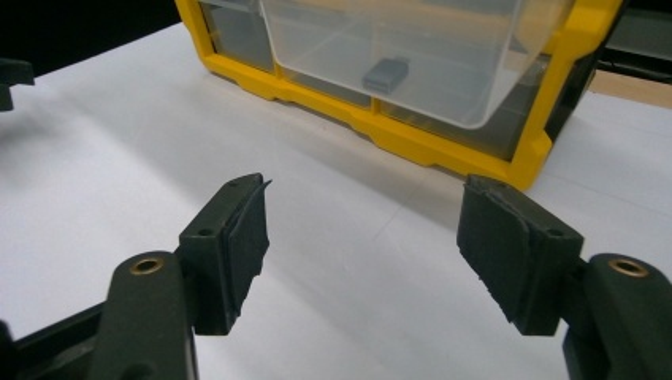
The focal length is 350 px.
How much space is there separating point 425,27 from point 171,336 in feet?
0.414

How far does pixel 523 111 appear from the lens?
21.7 cm

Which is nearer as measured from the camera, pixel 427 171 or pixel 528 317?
pixel 528 317

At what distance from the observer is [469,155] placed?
257 millimetres

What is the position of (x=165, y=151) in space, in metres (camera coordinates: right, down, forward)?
(-0.163, -0.037, 0.329)

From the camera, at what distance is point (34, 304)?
222mm

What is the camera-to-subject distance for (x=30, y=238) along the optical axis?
0.859ft

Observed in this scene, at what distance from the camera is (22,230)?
0.268 meters

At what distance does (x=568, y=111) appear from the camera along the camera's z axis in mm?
240

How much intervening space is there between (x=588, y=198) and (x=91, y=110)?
1.627ft

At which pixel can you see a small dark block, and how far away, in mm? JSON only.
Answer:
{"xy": [385, 73], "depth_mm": 147}

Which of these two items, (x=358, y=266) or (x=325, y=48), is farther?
(x=358, y=266)

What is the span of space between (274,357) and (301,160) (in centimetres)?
16.6

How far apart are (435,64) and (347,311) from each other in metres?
0.146

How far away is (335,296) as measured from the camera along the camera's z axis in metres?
0.214

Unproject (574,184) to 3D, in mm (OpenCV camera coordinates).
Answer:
(184, -4, 263)

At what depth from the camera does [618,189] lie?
256 mm
